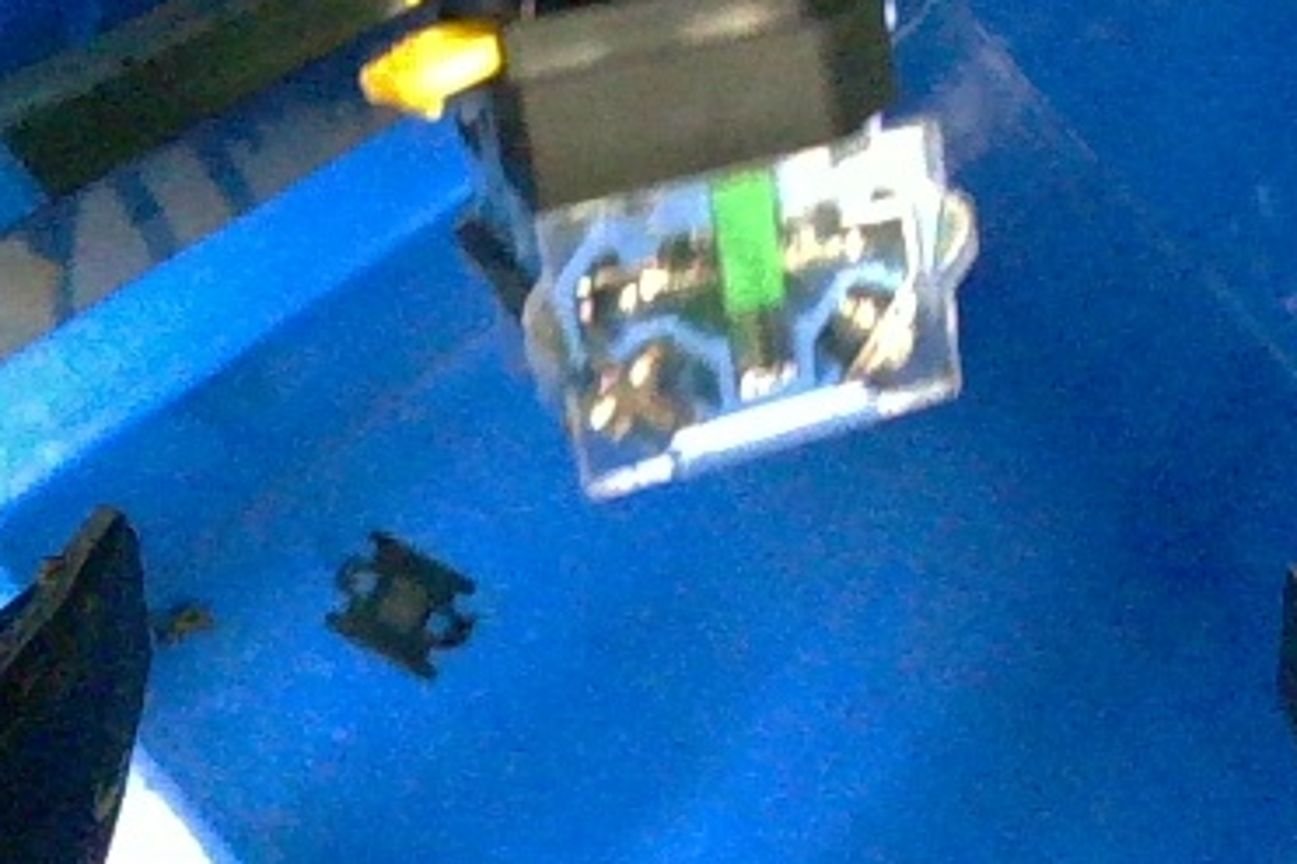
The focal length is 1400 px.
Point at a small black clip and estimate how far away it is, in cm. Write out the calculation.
Location: (400, 606)
Opposite edges: (339, 571), (469, 639)
Span in the image = sqrt((469 - 339)^2 + (639 - 571)^2) = 147 px
True span: about 3.8 cm
Depth = focal length * true span / span in the image = 1400 * 3.8 / 147 = 36.2 cm
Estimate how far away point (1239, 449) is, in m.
0.523
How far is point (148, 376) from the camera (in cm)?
18.8
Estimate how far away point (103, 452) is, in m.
0.185
